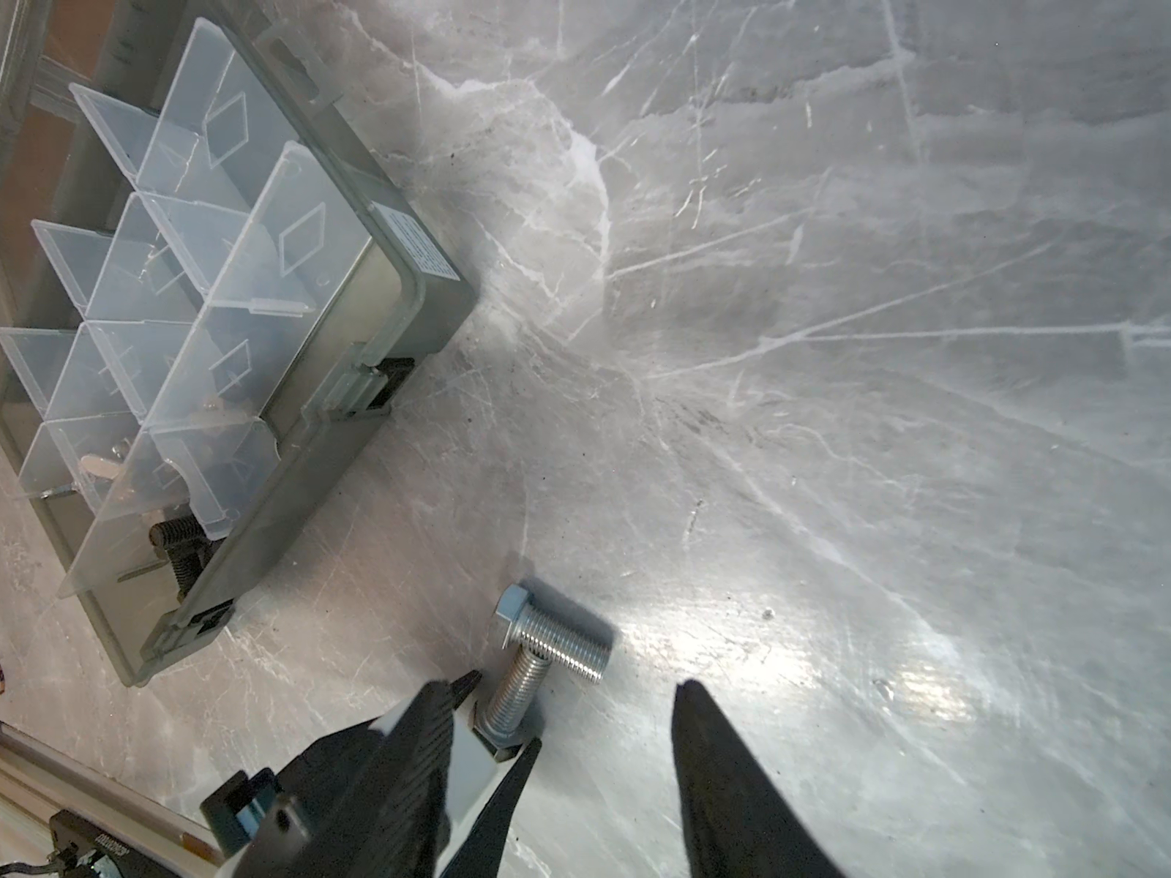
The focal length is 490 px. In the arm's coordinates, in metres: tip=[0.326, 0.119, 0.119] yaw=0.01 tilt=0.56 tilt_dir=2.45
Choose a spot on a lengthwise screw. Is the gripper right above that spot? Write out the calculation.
Lengthwise screw: at (514, 699)
Spot straight below the gripper: (675, 534)
Gap right in the image ≈ -0.064 m
Gap up in the image ≈ -0.073 m
Image right, in the arm's axes = (cos(yaw), sin(yaw)) = (cos(0.01), sin(0.01)) = (1.000, 0.010)
Image up, in the arm's axes = (-sin(yaw), cos(yaw)) = (-0.010, 1.000)
Move = gap right * image right + gap up * image up = -0.064 * (1.000, 0.010) + (-0.073) * (-0.010, 1.000) = (-0.063, -0.074) m
Goal = tip + move = (0.326, 0.119) + (-0.063, -0.074) = (0.263, 0.045) m
Distance to move = sqrt((-0.063)^2 + (-0.074)^2) = 0.097 m
Lined up (within 0.02 m)? 0.097 >= 0.02, so no
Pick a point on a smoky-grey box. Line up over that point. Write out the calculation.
Smoky-grey box: at (437, 304)
Spot straight below the gripper: (675, 534)
Gap right in the image ≈ -0.083 m
Gap up in the image ≈ 0.082 m
Image right, in the arm's axes = (cos(yaw), sin(yaw)) = (cos(0.01), sin(0.01)) = (1.000, 0.010)
Image up, in the arm's axes = (-sin(yaw), cos(yaw)) = (-0.010, 1.000)
Move = gap right * image right + gap up * image up = -0.083 * (1.000, 0.010) + 0.082 * (-0.010, 1.000) = (-0.084, 0.081) m
Goal = tip + move = (0.326, 0.119) + (-0.084, 0.081) = (0.242, 0.200) m
Distance to move = sqrt((-0.084)^2 + 0.081^2) = 0.117 m
Lined up before the move (within 0.02 m)? 0.117 >= 0.02, so no
